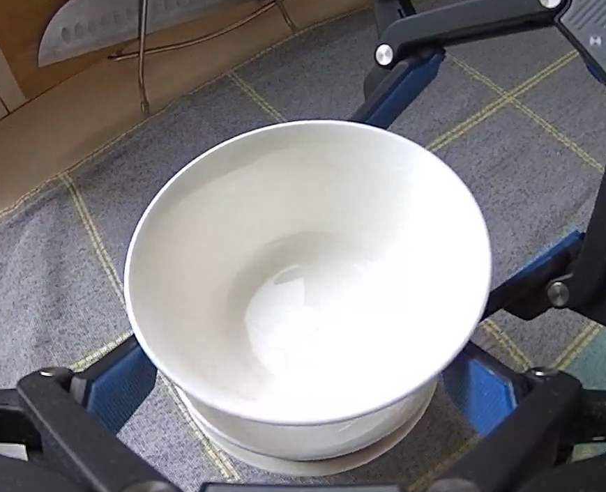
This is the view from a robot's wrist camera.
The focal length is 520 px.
Which one is more in the foreground, the surface at x=421, y=326 or the surface at x=132, y=487?
The surface at x=132, y=487.
distance from camera to the surface at x=221, y=82?
15.2 inches.
How far is the surface at x=489, y=141 away from the surface at x=141, y=310?
10.7 inches.
what is distance of the surface at x=600, y=372 to the camera
9.3 inches.
Does the surface at x=5, y=335 sit beyond the 5 inches mark from the camera?
Yes.
distance from camera to the surface at x=141, y=310?
5.5 inches.
the depth at the surface at x=489, y=141?
13.0 inches.
